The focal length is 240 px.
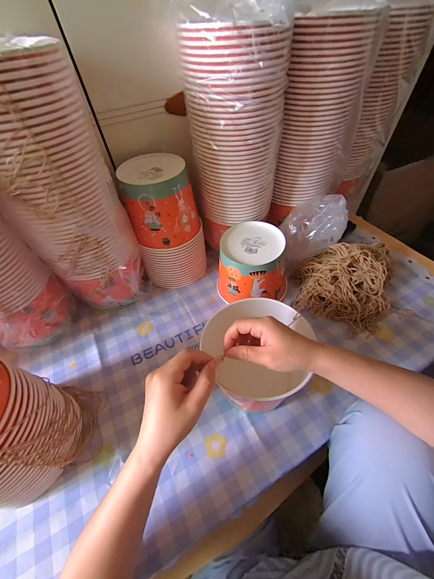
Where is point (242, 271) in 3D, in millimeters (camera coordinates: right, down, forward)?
(50, -34, 470)

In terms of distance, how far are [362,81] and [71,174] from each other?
49.6 cm

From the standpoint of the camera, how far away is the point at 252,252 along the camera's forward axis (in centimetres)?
48.6

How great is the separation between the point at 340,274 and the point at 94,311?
564 millimetres

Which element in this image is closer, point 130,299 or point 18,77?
point 18,77

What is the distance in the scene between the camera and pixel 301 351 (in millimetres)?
274

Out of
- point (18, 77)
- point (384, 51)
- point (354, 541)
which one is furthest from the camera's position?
point (384, 51)

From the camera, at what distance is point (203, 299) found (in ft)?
1.905

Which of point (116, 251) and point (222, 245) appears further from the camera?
point (222, 245)

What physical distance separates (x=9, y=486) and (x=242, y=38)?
639mm

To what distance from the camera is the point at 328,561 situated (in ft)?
1.114

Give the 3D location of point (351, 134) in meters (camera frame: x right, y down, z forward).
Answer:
(0.273, -0.315, 0.489)

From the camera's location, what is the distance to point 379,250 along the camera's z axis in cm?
56.8

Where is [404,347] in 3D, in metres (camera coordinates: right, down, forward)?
(0.373, 0.116, 0.479)

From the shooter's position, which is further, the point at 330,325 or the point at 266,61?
the point at 330,325

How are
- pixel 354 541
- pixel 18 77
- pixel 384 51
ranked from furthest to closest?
pixel 384 51 → pixel 354 541 → pixel 18 77

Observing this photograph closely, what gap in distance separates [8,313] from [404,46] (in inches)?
33.47

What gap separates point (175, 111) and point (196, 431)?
1.924 feet

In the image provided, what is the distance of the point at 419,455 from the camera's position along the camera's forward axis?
28.3cm

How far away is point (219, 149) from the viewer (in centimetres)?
41.4

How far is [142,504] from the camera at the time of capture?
251 mm

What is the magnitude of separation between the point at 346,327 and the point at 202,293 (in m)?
0.328

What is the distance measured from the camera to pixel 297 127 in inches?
18.04
